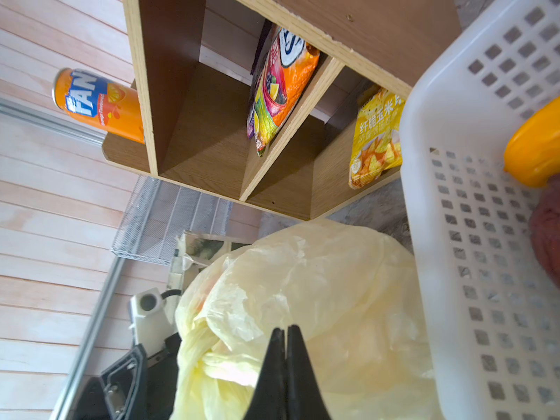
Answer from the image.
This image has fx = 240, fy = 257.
From the lens, the point at (537, 50) is about 14.1 centimeters away.
Comparing how far the point at (531, 76) and the point at (280, 369) are from the camera, the farther is the point at (531, 76).
The photo places the point at (474, 114) at a depth of 17.4 centimeters.
Comparing the point at (301, 44) with the point at (504, 41), the object at greater depth is the point at (301, 44).
